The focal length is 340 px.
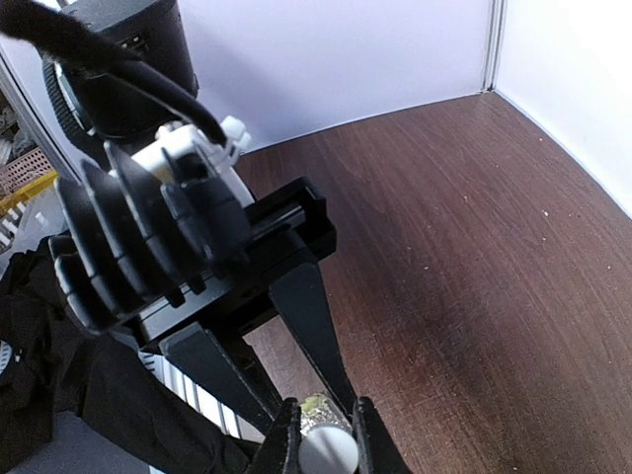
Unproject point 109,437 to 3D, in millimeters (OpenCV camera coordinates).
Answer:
(-258, 248, 300)

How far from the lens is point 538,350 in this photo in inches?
13.32

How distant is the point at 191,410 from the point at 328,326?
1.072 ft

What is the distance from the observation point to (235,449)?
29.1 cm

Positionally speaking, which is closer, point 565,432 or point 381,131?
point 565,432

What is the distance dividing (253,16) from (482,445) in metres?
0.709

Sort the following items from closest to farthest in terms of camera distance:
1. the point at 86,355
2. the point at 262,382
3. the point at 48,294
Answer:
the point at 262,382
the point at 86,355
the point at 48,294

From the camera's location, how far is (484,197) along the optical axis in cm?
49.8

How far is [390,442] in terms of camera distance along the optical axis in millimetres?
65

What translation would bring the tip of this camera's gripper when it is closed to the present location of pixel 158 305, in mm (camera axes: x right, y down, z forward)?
(-61, -29, 18)

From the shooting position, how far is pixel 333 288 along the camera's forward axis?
0.436 m

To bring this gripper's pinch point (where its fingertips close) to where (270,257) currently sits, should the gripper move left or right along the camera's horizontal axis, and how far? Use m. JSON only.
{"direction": "left", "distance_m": 0.019}

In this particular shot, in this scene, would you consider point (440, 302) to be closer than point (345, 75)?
Yes

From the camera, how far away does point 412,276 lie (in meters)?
0.432

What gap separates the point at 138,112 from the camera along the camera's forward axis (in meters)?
0.114

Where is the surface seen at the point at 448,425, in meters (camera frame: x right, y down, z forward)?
(0.141, 0.209, 0.309)

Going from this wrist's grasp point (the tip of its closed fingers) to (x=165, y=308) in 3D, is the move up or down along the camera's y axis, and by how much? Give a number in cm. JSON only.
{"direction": "up", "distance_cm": 2.8}

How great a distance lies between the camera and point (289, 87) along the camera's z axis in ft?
2.029

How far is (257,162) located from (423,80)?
0.426 meters

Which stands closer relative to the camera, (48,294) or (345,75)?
(48,294)

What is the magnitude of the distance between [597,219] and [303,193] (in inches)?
22.43

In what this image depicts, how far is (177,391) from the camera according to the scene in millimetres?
365

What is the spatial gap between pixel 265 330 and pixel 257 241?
31.5 centimetres

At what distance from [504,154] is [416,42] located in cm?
30.3

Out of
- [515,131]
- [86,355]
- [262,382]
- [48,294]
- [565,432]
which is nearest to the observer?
[262,382]

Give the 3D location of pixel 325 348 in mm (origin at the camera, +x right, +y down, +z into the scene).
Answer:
(2, 40, 113)

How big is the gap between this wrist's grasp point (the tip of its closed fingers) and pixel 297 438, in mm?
23
